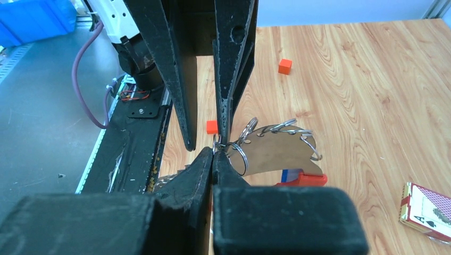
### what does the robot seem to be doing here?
gripping or reaching for a brown item with metal rings

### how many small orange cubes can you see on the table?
there are two small orange cubes.

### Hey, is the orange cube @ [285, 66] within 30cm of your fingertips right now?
no

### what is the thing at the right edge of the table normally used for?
it looks like a pack of playing cards, which is used for playing card games.

